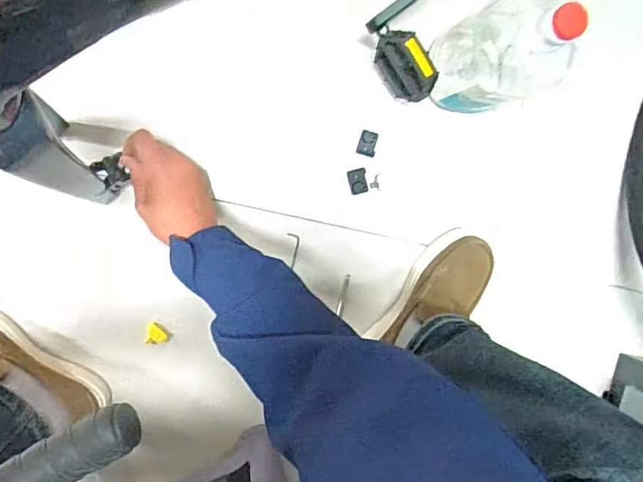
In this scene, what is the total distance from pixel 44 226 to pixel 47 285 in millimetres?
82

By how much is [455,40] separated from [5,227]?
0.651m

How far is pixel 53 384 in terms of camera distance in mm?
605

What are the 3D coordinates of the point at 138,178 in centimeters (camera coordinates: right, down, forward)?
(-19.6, -6.7, 52.1)

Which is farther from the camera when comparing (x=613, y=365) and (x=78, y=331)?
(x=613, y=365)

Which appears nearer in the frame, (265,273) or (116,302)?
(265,273)

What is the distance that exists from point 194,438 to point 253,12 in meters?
0.636

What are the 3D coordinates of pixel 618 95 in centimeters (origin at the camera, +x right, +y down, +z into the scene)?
(46.3, -22.8, 80.9)

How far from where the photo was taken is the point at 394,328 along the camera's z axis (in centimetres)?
68.6

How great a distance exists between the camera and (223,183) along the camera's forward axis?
75.9 centimetres

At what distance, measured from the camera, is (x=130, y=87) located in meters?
0.672

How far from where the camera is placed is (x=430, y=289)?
68.0 centimetres

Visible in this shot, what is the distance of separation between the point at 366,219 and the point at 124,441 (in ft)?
1.750

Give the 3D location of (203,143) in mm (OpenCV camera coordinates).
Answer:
(-176, -146, 733)

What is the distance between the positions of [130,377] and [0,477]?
1.566 feet

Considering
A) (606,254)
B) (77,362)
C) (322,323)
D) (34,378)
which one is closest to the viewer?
(322,323)

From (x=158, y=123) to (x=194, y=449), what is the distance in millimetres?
503

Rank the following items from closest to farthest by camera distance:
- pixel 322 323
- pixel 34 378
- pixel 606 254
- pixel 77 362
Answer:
pixel 322 323, pixel 34 378, pixel 77 362, pixel 606 254

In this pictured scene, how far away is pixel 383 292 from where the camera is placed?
75.7 cm

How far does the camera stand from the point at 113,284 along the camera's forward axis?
0.697 m

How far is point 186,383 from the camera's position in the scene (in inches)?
28.75

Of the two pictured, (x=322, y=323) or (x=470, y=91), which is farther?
(x=470, y=91)

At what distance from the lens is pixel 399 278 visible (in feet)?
2.474
